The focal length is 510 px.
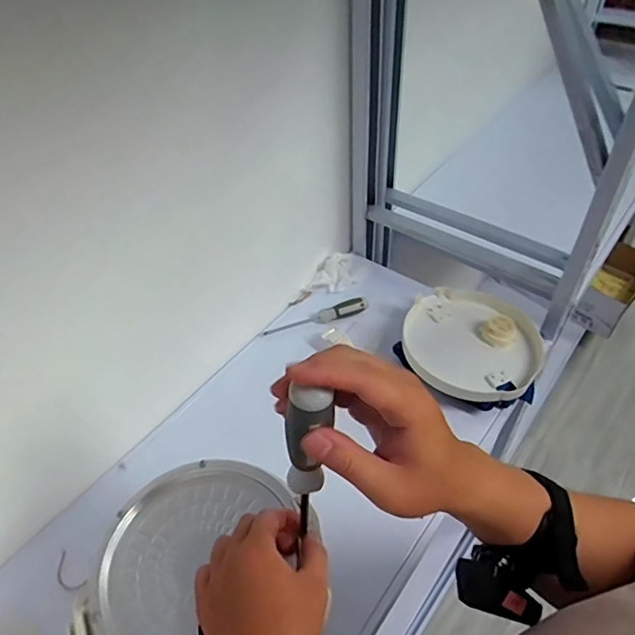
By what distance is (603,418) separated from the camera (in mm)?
2040

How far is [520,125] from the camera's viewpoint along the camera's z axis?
80.6 cm

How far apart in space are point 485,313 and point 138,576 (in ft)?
2.153

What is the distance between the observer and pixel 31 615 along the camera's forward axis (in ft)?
1.965

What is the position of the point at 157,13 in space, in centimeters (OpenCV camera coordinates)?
(-23.4, -44.4, 74.7)

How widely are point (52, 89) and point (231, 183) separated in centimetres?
29.2

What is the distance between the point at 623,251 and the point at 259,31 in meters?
1.777

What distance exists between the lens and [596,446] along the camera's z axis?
80.96 inches

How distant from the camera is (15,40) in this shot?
0.700 meters

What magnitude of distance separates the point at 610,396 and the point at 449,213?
4.899 ft

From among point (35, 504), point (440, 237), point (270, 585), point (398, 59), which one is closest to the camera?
point (270, 585)

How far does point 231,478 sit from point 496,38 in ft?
2.264

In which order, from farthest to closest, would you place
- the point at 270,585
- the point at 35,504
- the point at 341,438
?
the point at 35,504 > the point at 270,585 > the point at 341,438

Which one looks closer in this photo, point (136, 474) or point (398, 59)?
point (136, 474)

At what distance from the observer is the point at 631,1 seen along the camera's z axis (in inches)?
77.50

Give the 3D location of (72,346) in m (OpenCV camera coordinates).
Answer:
(-0.356, 0.042, 0.745)

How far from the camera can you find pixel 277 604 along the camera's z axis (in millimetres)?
366

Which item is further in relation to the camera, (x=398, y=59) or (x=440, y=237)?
(x=440, y=237)

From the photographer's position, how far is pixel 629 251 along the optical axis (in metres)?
1.994

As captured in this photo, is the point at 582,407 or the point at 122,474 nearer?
the point at 122,474

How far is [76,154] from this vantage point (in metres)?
0.774

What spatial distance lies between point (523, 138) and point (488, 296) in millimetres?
264

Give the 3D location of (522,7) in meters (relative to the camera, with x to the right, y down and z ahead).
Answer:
(0.259, -0.391, 0.645)
